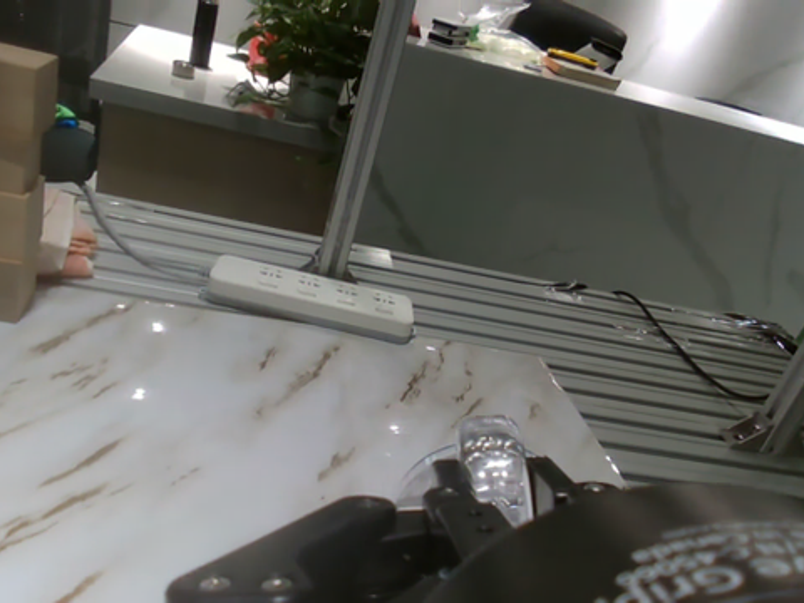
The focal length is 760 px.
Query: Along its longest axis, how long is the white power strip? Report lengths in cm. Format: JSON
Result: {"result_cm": 22.0}
